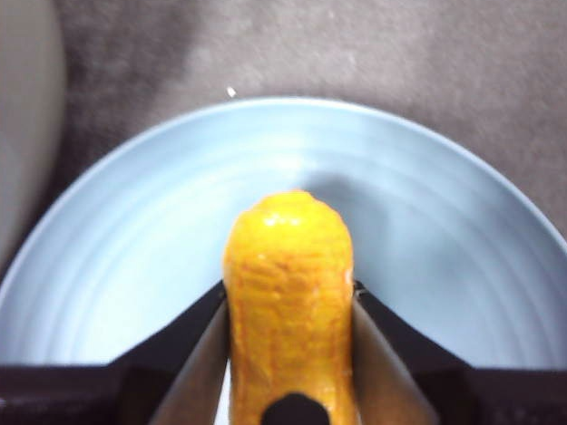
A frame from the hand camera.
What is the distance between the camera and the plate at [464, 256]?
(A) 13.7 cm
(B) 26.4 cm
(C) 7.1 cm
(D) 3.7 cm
A
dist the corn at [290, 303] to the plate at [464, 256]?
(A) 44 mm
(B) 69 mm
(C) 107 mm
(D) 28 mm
B
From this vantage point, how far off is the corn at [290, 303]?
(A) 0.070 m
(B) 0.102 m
B
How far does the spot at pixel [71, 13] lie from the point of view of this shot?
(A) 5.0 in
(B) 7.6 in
B
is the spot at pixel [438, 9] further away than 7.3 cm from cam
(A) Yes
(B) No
A
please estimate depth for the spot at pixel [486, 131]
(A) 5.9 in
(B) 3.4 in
A
